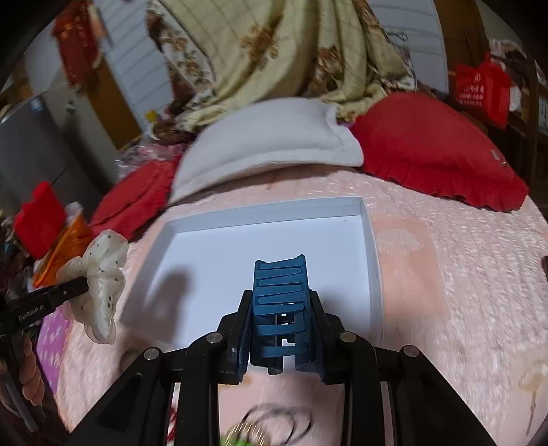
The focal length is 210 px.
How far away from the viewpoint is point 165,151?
77.0 centimetres

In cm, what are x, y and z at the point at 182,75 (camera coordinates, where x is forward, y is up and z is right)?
(65.0, 75.5, -42.1)

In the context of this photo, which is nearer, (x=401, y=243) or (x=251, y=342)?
(x=251, y=342)

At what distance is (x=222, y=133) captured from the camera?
38.3cm

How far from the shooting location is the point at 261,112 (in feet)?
1.225

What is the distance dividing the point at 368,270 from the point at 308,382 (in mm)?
134

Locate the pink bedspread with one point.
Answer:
(462, 274)

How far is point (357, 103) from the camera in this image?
656 millimetres

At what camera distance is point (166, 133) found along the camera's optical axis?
2.508ft

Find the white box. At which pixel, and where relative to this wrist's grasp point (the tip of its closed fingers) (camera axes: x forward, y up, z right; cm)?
[239, 254], offset (16.3, 2.3, -5.2)

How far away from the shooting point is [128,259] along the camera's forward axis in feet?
1.245

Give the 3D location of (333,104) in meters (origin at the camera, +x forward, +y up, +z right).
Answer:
(0.663, 0.536, 0.221)

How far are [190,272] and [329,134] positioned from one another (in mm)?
316

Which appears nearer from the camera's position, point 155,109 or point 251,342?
point 251,342

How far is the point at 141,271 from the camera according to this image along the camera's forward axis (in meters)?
0.294

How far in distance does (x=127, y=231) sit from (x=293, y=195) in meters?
0.368

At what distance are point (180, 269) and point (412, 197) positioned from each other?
0.378 meters

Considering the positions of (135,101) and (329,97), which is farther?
(135,101)

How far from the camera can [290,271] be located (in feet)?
0.377
